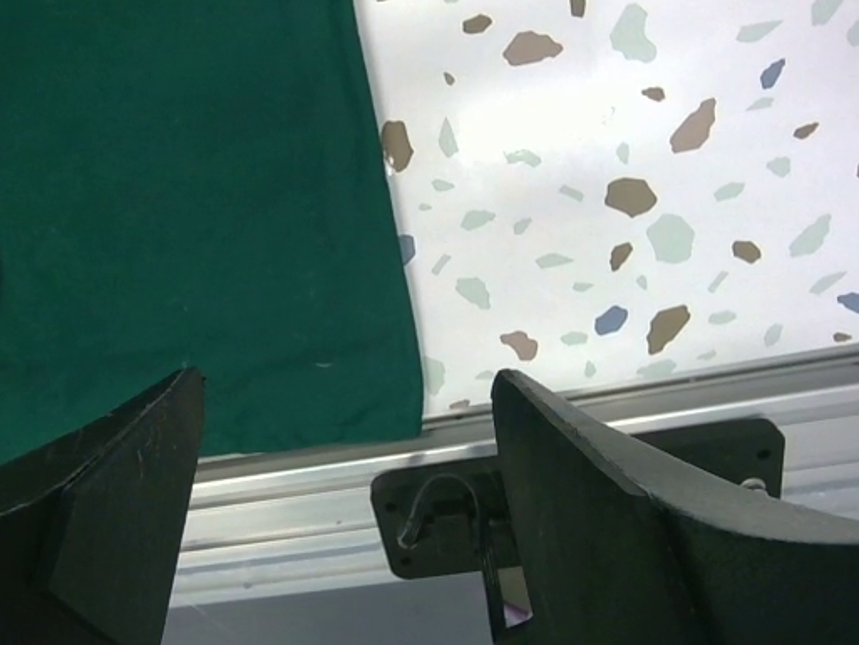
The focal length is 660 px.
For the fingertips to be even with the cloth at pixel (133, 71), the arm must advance 15 cm.
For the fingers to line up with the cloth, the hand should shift 8 cm to the left.
